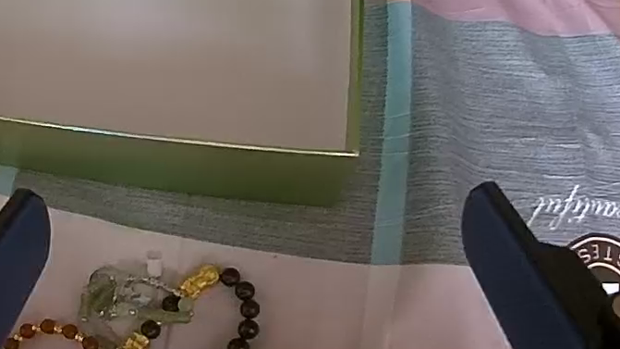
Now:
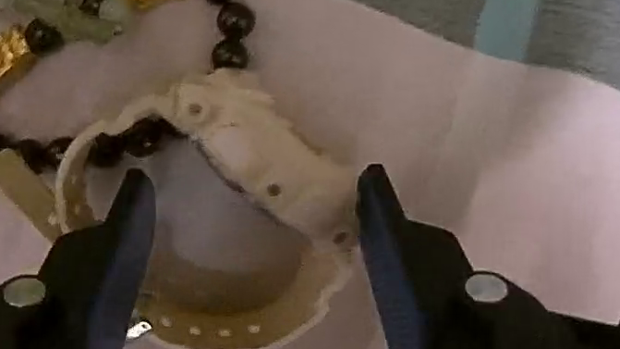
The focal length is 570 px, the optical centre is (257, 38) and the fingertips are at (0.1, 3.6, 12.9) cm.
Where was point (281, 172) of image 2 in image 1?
out of view
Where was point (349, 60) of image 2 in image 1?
[304, 292]
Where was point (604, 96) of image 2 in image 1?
[449, 271]
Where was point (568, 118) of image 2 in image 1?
[429, 289]
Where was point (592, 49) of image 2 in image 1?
[437, 248]
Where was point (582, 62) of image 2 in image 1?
[432, 256]
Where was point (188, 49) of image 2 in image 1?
[223, 312]
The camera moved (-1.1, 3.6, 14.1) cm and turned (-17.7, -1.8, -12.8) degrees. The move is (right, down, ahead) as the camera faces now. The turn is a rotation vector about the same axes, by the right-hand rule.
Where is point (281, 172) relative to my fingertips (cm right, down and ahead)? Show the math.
In image 1: out of view, so can't triangulate
Estimated depth ≈ 10.9 cm
Right of the camera = (x − centre x) × depth ÷ focal length = (281 − 257) × 10.9 ÷ 570 = 0.5 cm
Down from the camera = (y − centre y) × depth ÷ focal length = (172 − 38) × 10.9 ÷ 570 = 2.6 cm
Offset = (right, down, depth) − fingertips = (0.5, 2.6, 10.9) − (0.1, 3.6, 12.9) = (0.4, -1.0, -2.0) cm
If I closed now, would that point be between the fingertips? maybe
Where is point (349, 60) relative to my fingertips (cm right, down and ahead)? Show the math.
In image 1: (304, 292)
Lens distortion: noticeable, but triangulation still works here
Corrected for the turn = (304, 292) rotated by (17.7, 1.8, 12.8) degrees = (283, 108)
Disparity in x = 283 − 349 = -66 px
Pixels from centre = 283 − 257 = 26 px
Depth = (focal length × move right − pixels from centre × move ahead) ÷ disparity = (570 × (-1.1) − 26 × 14.1) ÷ (-66) = (-627 − 366.6) ÷ (-66) = -993.6 ÷ (-66) = 15.1 cm
Right of the camera = (x − centre x) × depth ÷ focal length = (349 − 257) × 15.1 ÷ 570 = 2.4 cm
Down from the camera = (y − centre y) × depth ÷ focal length = (60 − 38) × 15.1 ÷ 570 = 0.6 cm
Offset = (right, down, depth) − fingertips = (2.4, 0.6, 15.1) − (0.1, 3.6, 12.9) = (2.3, -3.0, 2.2) cm
If I closed now, would that point be between the fingertips? no
